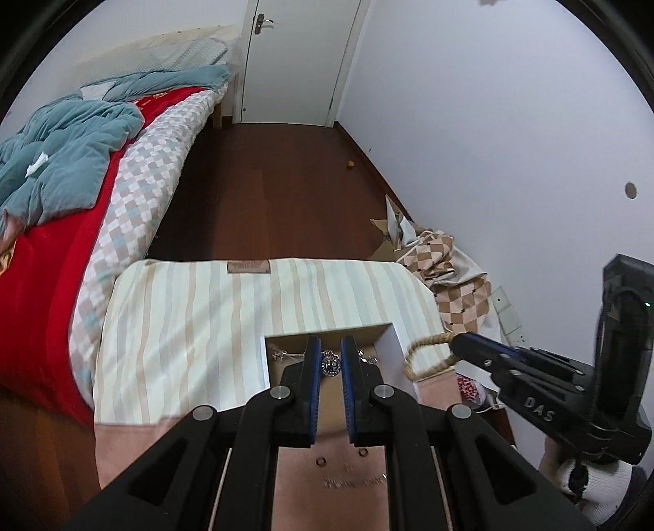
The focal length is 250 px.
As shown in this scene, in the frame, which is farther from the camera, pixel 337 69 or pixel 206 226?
pixel 337 69

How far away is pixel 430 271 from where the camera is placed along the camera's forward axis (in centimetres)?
76.8

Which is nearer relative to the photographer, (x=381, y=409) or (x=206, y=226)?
(x=381, y=409)

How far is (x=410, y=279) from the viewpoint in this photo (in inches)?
18.28

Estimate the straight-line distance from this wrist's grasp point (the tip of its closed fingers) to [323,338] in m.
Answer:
0.186

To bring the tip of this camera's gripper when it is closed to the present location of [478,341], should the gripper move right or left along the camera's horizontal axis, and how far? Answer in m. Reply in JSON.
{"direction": "right", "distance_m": 0.111}

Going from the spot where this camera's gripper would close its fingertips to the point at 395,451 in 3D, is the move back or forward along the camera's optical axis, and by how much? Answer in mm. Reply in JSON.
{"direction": "back", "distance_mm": 82}

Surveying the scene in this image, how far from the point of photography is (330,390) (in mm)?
320

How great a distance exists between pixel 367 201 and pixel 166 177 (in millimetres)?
1117

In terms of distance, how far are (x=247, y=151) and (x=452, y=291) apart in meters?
1.515

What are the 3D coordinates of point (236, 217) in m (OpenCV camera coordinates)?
(-0.438, -0.281, 1.109)

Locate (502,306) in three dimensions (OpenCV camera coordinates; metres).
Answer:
(0.636, 0.109, 0.756)

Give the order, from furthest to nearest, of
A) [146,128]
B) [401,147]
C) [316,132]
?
[316,132], [401,147], [146,128]

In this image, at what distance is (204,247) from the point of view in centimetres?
96.8

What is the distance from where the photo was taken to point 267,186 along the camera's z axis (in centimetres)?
129.9

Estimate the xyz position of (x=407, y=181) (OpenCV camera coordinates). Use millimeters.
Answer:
(431, -522, 1256)

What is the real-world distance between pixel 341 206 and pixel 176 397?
4.069 ft

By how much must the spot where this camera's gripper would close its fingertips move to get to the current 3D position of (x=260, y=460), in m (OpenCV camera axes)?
(-0.015, 0.007, -0.086)

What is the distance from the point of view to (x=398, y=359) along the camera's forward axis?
313mm

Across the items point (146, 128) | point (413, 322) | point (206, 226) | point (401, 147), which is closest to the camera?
point (413, 322)

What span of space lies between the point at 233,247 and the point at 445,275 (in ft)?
2.738

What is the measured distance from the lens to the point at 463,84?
717 mm

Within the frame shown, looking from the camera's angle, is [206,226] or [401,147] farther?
[401,147]

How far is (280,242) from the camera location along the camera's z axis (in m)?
1.079

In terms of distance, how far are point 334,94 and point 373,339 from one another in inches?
87.14

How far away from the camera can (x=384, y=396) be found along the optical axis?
2.81 inches

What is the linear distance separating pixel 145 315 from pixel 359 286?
14.30 inches
